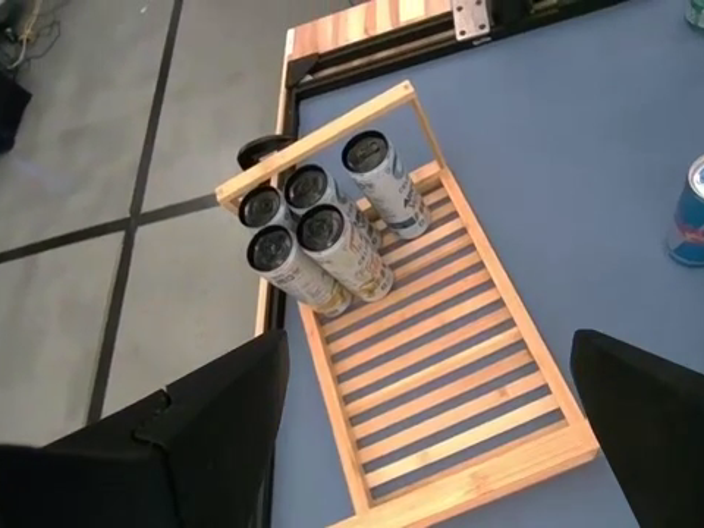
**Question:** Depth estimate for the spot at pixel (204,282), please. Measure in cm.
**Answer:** approximately 196.7 centimeters

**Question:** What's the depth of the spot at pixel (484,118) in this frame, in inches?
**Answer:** approximately 26.0 inches

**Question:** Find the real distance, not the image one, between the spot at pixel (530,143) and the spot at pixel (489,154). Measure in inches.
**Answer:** approximately 2.2 inches

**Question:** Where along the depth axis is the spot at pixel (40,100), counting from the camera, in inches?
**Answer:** approximately 128.5 inches

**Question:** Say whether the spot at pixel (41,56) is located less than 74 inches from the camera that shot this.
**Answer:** no

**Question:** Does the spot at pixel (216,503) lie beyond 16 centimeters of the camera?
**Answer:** no

